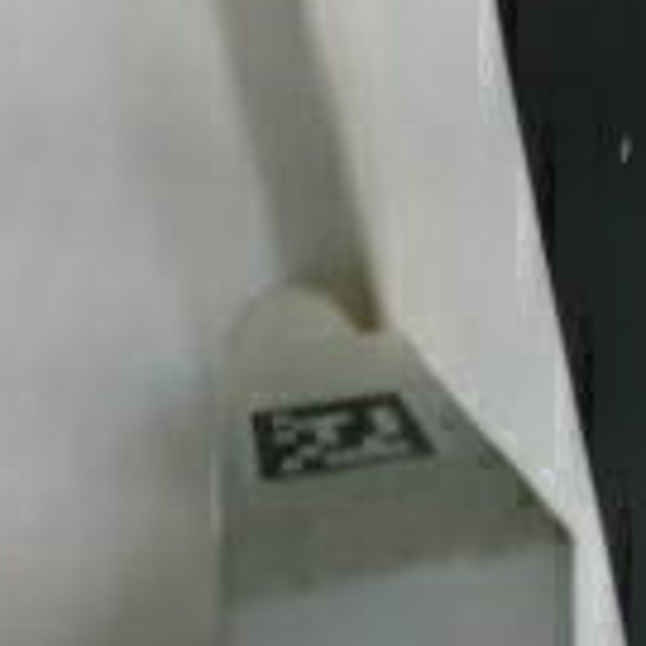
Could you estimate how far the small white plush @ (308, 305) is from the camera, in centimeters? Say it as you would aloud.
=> not in the image
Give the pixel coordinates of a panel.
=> (31, 289)
